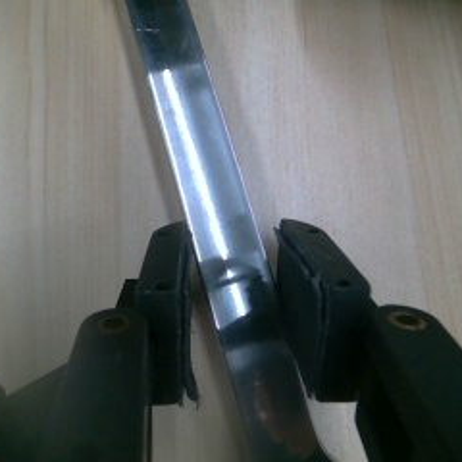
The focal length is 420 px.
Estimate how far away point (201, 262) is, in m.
0.091
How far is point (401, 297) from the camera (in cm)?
11.3
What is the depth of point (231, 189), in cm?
9.5
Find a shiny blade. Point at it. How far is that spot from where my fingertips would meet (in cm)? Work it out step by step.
Where the fingertips would meet: pixel (230, 254), depth ≈ 11.2 cm
Shiny blade: pixel (230, 255), depth ≈ 9.2 cm
Forward = object depth − fingertip depth = 9.2 − 11.2 = -2.0 cm
Right of the fingertips ≈ -0.2 cm
Down from the fingertips ≈ -0.1 cm
Straight-line distance = √(forward² + right² + down²) = √((-2.0)² + (-0.2)² + (-0.1)²) = 2.0 cm
